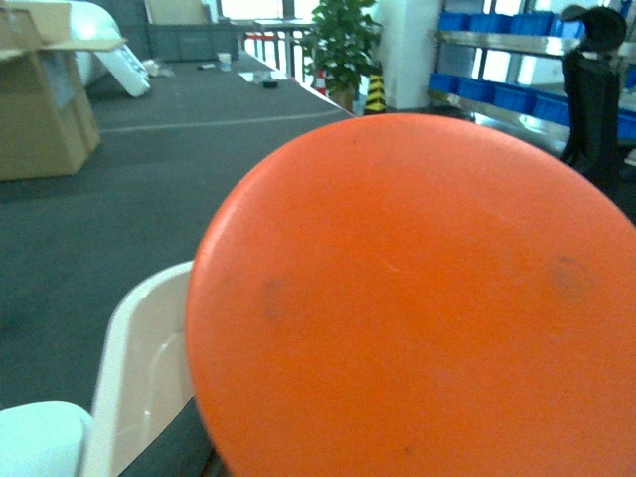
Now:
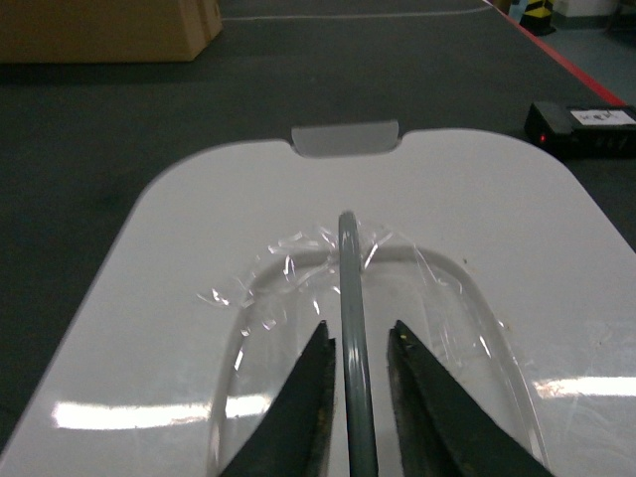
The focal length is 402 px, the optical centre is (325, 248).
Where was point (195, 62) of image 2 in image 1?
[77, 174]
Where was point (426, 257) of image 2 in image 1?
hidden
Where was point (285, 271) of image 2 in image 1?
hidden
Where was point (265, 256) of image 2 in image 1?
hidden
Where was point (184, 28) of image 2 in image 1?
[64, 144]
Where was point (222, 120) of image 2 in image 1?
[120, 229]
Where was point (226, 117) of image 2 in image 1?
[123, 225]
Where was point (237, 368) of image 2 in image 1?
hidden
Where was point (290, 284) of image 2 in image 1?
hidden
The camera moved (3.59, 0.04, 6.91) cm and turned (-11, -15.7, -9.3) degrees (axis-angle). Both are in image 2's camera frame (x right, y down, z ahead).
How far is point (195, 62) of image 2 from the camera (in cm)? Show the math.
In image 1: (77, 174)
Lens distortion: small
Corrected for the turn = (77, 174) rotated by (11, 15.7, 9.3) degrees = (220, 75)
Shift in x = 220 - 195 = 25 px
Pixels from centre = 220 - 325 = -105 px
Depth = (focal length * move right - pixels from centre * move ahead) / shift = (402 * 3.59 - (-105) * 6.91) / 25 = (1443.18 - (-725.55)) / 25 = 2168.73 / 25 = 86.7 cm
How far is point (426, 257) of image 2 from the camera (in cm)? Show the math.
In image 1: hidden, so can't triangulate
Depth by eye: about 16.4 cm
